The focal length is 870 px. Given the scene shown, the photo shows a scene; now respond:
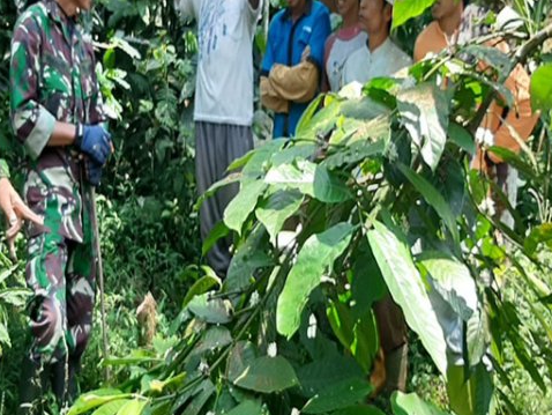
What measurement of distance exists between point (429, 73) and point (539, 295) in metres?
0.47

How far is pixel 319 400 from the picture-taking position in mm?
1175

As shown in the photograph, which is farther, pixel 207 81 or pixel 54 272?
pixel 207 81

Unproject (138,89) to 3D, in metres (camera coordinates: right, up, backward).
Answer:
(-0.86, 0.73, -5.35)

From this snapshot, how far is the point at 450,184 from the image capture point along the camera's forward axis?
1258 millimetres

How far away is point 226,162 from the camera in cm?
421

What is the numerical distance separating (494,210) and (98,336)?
2.39 m

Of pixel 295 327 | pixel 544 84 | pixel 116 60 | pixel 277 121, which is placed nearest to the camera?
pixel 295 327

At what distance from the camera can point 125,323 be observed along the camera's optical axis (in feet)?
14.1

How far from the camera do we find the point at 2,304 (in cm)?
179

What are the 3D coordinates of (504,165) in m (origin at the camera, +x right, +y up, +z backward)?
(0.94, 0.17, -3.61)

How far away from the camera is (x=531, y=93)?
51.1 inches

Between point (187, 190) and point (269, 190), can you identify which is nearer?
point (269, 190)

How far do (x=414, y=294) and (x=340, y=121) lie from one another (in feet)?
1.08

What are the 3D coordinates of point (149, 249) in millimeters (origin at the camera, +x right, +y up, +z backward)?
(-737, -242, -5047)

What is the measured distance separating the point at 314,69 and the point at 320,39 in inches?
6.8

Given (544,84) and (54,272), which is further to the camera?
(54,272)

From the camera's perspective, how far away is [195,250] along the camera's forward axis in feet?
17.1

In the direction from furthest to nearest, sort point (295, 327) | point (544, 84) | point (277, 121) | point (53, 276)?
1. point (277, 121)
2. point (53, 276)
3. point (544, 84)
4. point (295, 327)

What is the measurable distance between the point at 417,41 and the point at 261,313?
2.38 meters

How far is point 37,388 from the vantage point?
10.3 ft

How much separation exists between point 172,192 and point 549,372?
13.3 ft

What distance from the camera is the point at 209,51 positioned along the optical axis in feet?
13.5
